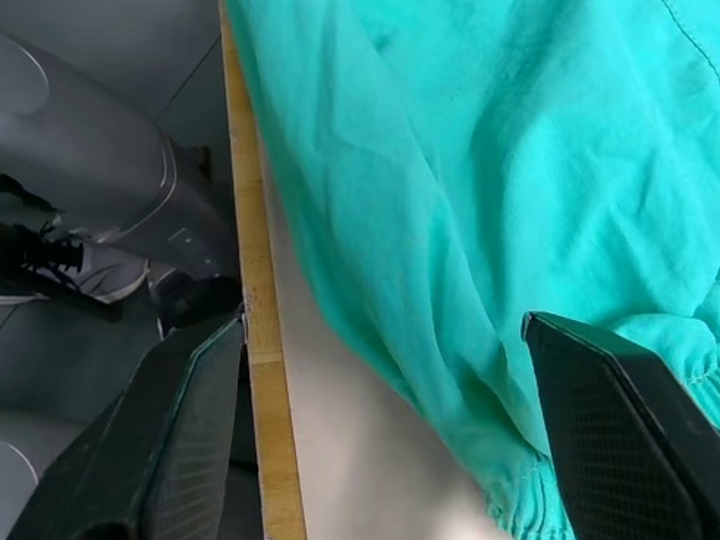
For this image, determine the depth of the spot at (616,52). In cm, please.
14.9

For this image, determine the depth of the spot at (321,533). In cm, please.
12.7

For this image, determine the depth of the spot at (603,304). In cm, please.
13.1

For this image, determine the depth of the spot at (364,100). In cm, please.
12.3

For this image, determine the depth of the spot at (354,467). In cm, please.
12.9

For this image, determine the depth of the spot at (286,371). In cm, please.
13.6

